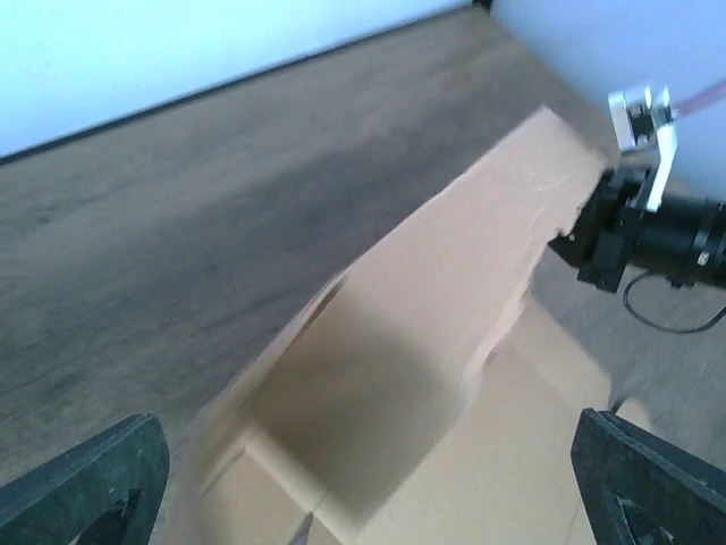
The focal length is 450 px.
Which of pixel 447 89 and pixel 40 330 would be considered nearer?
pixel 40 330

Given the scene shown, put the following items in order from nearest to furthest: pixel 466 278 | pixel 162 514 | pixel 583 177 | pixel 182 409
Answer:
pixel 466 278, pixel 583 177, pixel 162 514, pixel 182 409

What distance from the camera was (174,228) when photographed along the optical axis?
0.494 metres

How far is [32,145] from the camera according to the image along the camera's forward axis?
21.21 inches

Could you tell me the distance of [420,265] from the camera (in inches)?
6.77

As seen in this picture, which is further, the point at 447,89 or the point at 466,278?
the point at 447,89

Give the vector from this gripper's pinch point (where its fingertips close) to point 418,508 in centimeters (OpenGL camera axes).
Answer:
(4.4, -16.8, -29.2)

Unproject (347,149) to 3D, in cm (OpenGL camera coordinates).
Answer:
(-2.6, 16.6, -58.0)

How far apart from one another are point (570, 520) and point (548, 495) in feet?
0.089

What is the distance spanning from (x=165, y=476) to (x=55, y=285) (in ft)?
1.466

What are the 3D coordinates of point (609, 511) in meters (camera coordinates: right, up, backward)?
(0.045, -0.044, -0.081)

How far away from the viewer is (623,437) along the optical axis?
7.7 centimetres

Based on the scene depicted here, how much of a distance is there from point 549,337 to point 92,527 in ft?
1.564

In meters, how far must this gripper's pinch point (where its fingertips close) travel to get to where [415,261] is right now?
0.089

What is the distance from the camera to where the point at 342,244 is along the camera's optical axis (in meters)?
0.511

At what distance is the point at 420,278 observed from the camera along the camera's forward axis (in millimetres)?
169

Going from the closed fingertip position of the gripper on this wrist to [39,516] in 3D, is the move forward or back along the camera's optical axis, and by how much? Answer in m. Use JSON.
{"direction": "back", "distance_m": 0.035}

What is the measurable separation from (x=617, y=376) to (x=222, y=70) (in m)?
0.634

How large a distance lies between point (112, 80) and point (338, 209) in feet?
1.048

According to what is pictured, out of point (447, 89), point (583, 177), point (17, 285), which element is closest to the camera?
point (583, 177)

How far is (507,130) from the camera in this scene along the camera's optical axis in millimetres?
637

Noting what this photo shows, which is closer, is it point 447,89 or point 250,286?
point 250,286

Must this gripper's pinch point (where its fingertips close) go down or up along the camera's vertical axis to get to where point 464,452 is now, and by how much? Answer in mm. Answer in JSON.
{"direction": "down", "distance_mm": 128}

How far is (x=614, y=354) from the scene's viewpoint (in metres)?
0.488

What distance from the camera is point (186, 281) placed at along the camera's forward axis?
1.532 ft

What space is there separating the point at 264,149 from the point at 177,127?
0.378 feet

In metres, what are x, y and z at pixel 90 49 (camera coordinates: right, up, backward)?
(-0.314, 0.257, -0.497)
